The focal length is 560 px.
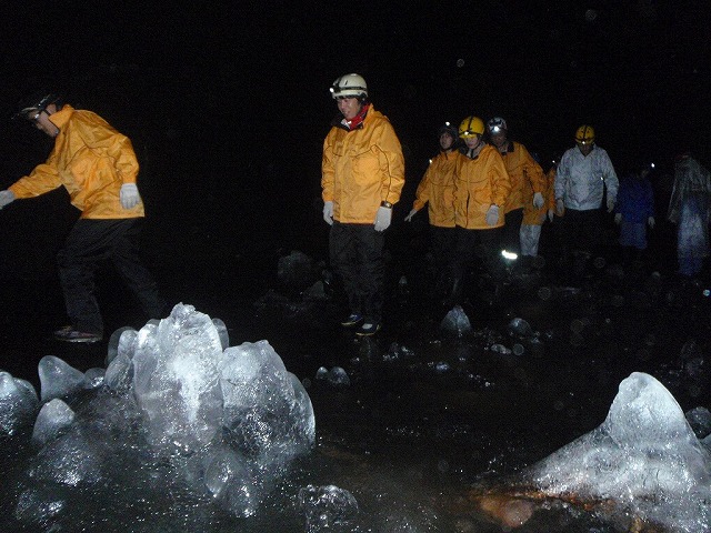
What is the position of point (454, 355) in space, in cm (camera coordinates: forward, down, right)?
(434, 69, 77)

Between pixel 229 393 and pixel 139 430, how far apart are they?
0.50 meters

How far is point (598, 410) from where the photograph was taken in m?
3.39

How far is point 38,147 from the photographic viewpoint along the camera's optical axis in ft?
28.4

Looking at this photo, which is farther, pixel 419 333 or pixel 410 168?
pixel 410 168

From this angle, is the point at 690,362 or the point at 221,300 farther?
the point at 221,300

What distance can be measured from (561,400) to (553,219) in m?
5.81

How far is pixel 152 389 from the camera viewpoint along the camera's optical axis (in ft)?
9.78

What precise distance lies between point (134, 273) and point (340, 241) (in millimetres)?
1790

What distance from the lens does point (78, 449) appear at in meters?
2.70

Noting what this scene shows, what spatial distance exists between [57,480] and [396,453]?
1.59 m

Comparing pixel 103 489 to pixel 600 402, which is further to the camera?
pixel 600 402

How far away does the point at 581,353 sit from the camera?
4.44m

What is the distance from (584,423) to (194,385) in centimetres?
219

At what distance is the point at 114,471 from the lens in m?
2.61

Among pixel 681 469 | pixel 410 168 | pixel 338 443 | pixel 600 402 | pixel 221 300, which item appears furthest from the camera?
pixel 410 168

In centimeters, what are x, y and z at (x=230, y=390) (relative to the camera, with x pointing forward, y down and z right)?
(295, 65, -66)

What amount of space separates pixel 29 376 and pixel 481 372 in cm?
312

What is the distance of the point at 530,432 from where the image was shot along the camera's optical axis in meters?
3.09

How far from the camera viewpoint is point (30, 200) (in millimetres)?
8305

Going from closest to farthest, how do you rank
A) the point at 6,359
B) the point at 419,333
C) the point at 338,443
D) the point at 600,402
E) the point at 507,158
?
the point at 338,443 → the point at 600,402 → the point at 6,359 → the point at 419,333 → the point at 507,158

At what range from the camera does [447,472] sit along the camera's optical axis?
2.67 m

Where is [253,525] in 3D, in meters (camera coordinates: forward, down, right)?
(2.27, 1.05, -0.41)
